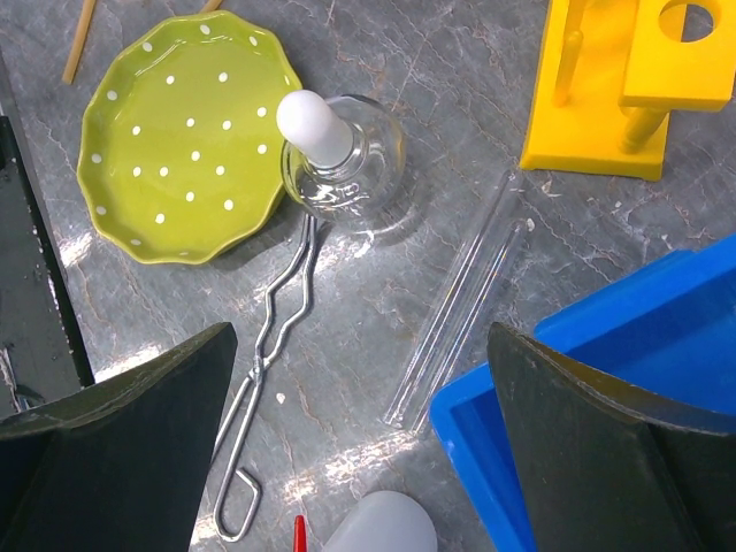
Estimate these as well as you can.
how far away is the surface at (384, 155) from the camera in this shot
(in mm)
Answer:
261
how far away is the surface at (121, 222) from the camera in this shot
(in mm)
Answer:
351
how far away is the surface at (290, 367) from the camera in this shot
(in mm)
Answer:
315
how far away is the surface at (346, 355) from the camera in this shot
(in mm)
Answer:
305
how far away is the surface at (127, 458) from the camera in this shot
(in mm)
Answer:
84
